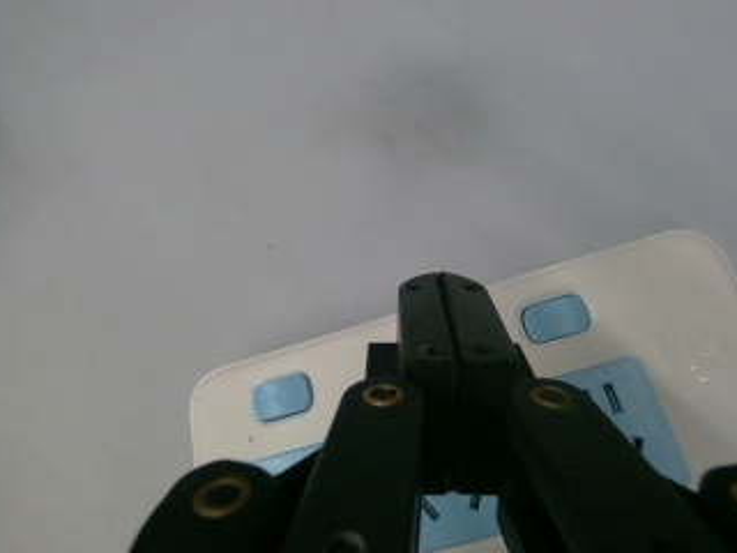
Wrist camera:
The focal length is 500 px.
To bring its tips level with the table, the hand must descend 0.065 m.
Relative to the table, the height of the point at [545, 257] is 0.000 m.
